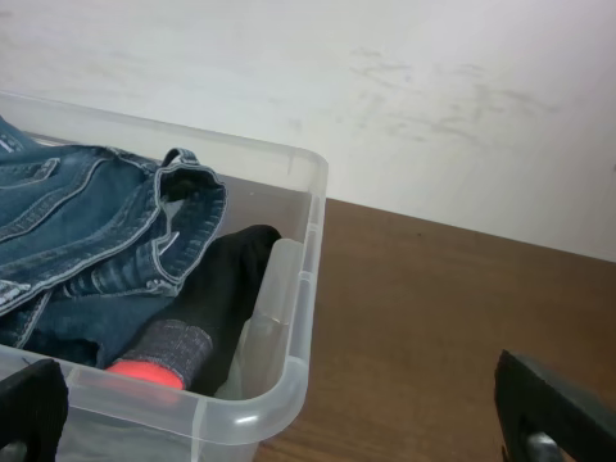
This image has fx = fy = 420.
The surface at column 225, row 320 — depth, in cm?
roughly 24.2 cm
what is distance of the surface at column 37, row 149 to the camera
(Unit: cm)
roughly 32.2 cm
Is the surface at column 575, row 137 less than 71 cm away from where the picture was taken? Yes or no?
yes
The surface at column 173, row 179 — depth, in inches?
roughly 11.6 in
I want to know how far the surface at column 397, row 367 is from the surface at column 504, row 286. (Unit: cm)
roughly 23.1 cm
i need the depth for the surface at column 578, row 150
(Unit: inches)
roughly 22.3 in
